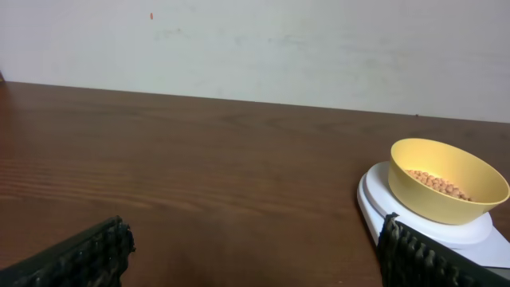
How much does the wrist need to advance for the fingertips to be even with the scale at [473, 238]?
~132 mm
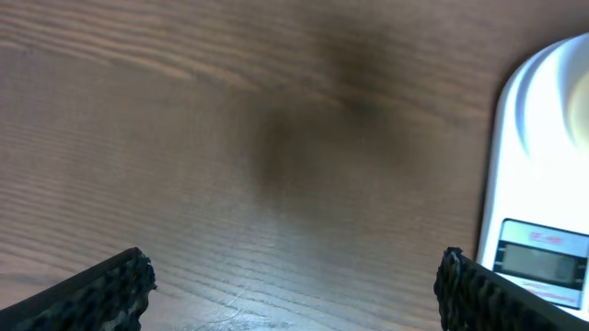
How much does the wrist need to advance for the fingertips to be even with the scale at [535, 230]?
~105 mm
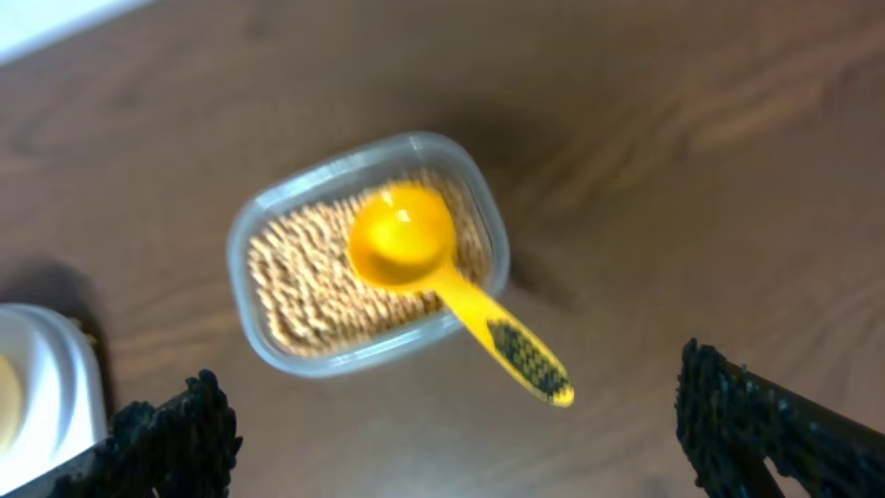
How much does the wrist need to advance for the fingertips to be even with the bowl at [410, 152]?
~198 mm
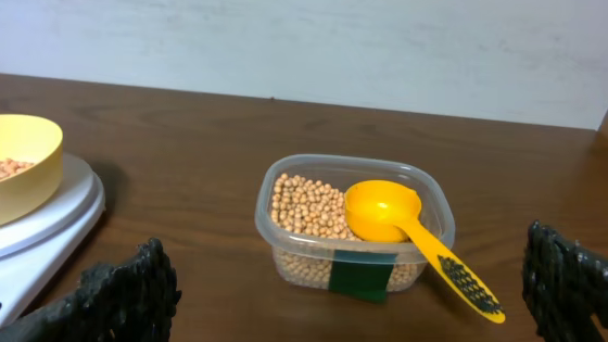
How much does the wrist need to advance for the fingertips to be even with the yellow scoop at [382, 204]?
~185 mm
